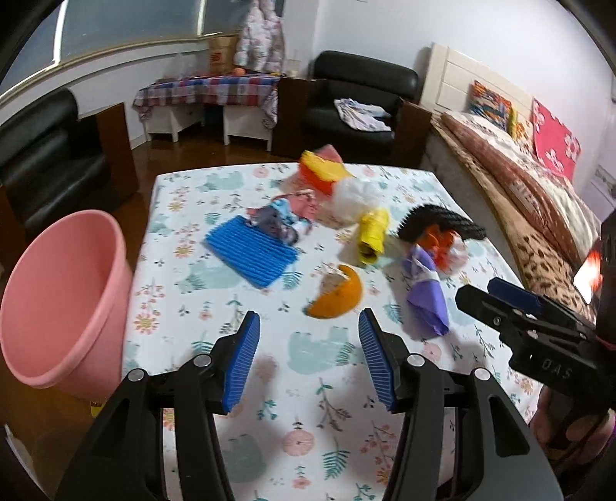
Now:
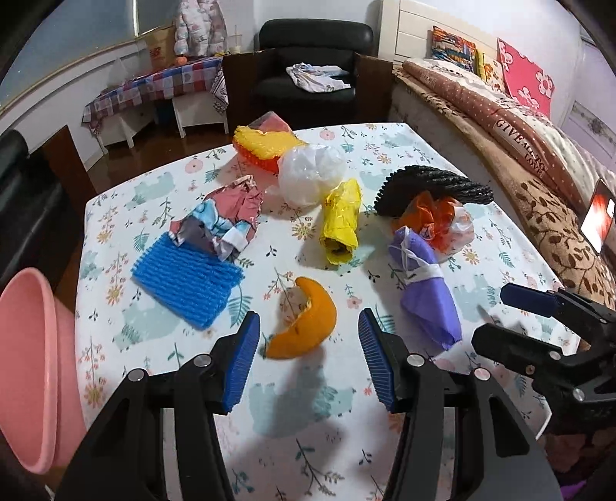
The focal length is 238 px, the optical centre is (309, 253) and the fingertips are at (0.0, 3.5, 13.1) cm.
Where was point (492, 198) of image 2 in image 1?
[486, 237]
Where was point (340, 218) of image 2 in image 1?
[374, 232]
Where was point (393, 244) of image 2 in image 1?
[406, 258]
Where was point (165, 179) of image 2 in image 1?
[235, 176]
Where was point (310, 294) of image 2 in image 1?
[348, 274]
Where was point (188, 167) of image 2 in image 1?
[256, 172]
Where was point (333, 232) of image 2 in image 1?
[368, 240]
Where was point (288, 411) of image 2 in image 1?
[317, 355]
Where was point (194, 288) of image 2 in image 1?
[259, 257]
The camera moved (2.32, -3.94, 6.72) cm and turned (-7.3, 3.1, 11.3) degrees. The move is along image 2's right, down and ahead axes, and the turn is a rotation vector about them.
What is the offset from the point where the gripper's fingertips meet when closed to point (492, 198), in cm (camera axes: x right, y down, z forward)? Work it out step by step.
In image 1: (486, 237)
Lens distortion: large, but it has little effect on this depth
With the camera's turn undone = (486, 237) rotated by (7.3, -3.1, -11.3) degrees = (462, 174)
Shift in x = 462 - 492 = -30 px
Pixels from centre = 462 - 309 = 153 px
Depth = (focal length · move right - pixels from centre · move ahead) / shift = (238 · 2.32 - 153 · 6.72) / (-30) = (552.16 - 1028.16) / (-30) = -476 / (-30) = 15.9 cm
Right of the camera ≈ 16.1 cm
Down from the camera ≈ -4.9 cm
Offset = (right, down, depth) - fingertips = (16.1, -4.9, 15.9) - (0.0, 3.5, 13.1) = (16.1, -8.4, 2.8) cm
If I closed now, would that point be between the fingertips? no
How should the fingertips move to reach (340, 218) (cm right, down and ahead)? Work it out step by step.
In image 1: (374, 232)
Lens distortion: small
With the camera's turn undone = (374, 232) rotated by (7.3, -3.1, -11.3) degrees = (353, 190)
Shift in y = 190 - 218 = -28 px
Pixels from centre = 190 - 253 = -63 px
Depth = (focal length · move down - pixels from centre · move ahead) / shift = (238 · (-3.94) - (-63) · 6.72) / (-28) = (-937.72 - (-423.36)) / (-28) = -514.36 / (-28) = 18.4 cm
Right of the camera = (x - centre x) · depth / focal length = (340 - 309) · 18.4 / 238 = 2.4 cm
Down from the camera = (y - centre y) · depth / focal length = (218 - 253) · 18.4 / 238 = -2.7 cm
Offset = (right, down, depth) - fingertips = (2.4, -2.7, 18.4) - (0.0, 3.5, 13.1) = (2.4, -6.2, 5.3) cm
If I closed now, would that point be between the fingertips? no
